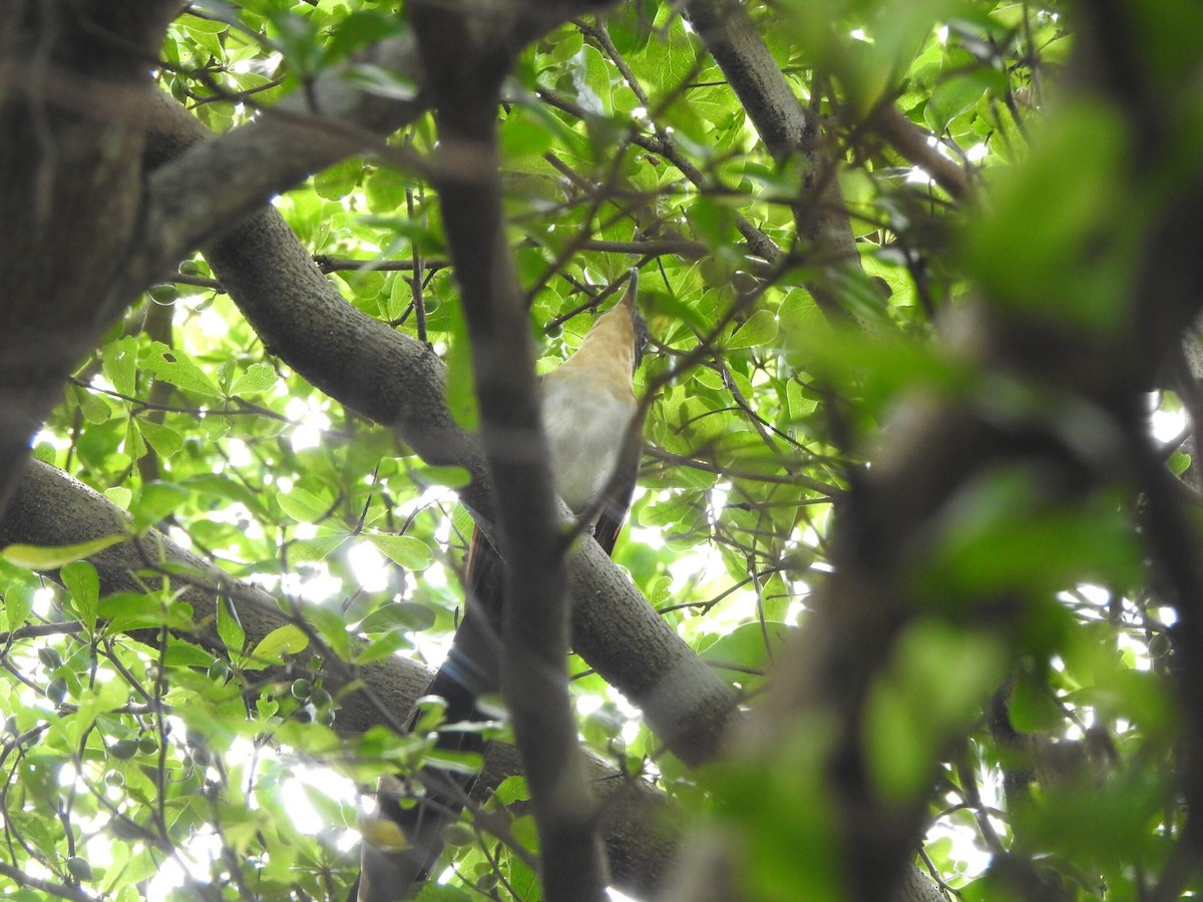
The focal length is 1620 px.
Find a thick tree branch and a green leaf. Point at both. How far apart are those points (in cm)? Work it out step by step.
Thick tree branch: at (437, 439), depth ~ 96.3 cm
Green leaf: at (178, 371), depth ~ 103.4 cm
Difference in the image plane ~ 17.7 cm
Depth difference = 103.4 - 96.3 = 7.1 cm
Straight-line distance = sqrt(difference in the image plane**2 + depth difference**2) = sqrt(17.7**2 + 7.1**2) = 19.1 cm
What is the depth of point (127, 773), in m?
0.958
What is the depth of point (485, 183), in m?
0.617
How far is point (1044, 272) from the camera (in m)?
0.500
